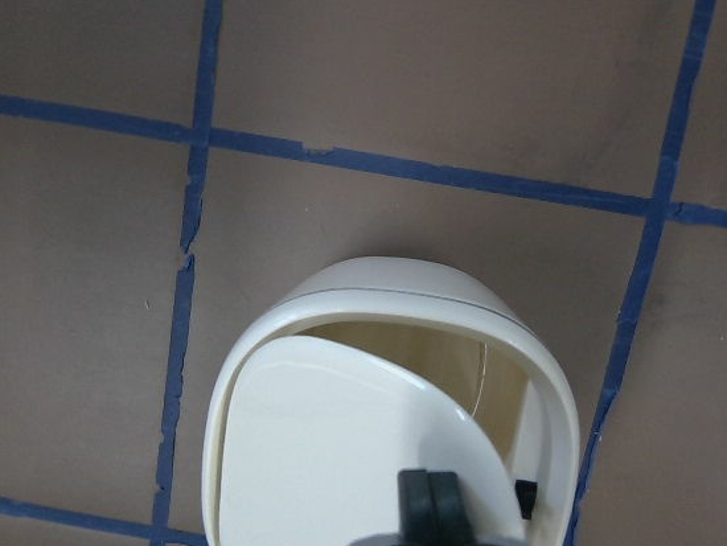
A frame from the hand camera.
Question: Find the depth of the spot at (x=304, y=431).
Answer: Approximately 18.4cm.

Question: Find the depth of the spot at (x=222, y=27).
Answer: Approximately 31.6cm.

Question: Find the depth of the spot at (x=97, y=505).
Answer: Approximately 37.3cm.

Question: Find the depth of the spot at (x=231, y=536).
Answer: Approximately 20.8cm.

Question: Find the depth of the spot at (x=500, y=541).
Answer: Approximately 12.6cm.

Question: Find the depth of the spot at (x=225, y=261).
Answer: Approximately 33.9cm.

